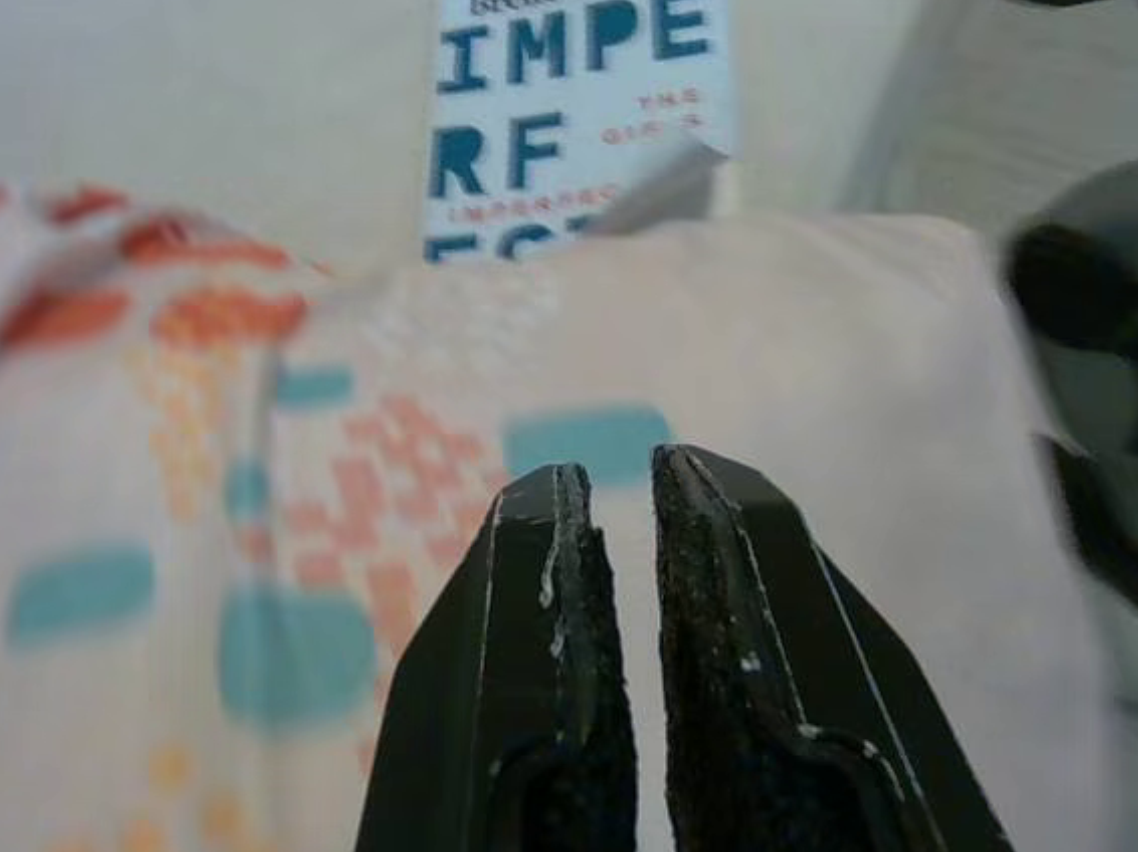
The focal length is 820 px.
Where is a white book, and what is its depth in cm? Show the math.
Location: (576, 89)
Endpoints: (433, 97), (730, 78)
Size in the image = √((730 - 433)² + (97 - 78)²) = 298 px
Real size ≈ 13.3 cm
Distance from the camera = focal length · real size / size in the image = 820 · 13.3 / 298 = 36.6 cm
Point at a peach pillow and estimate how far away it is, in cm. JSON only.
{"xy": [356, 585], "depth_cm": 16.5}
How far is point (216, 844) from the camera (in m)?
0.138
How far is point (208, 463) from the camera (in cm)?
17.9
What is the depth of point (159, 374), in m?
0.199
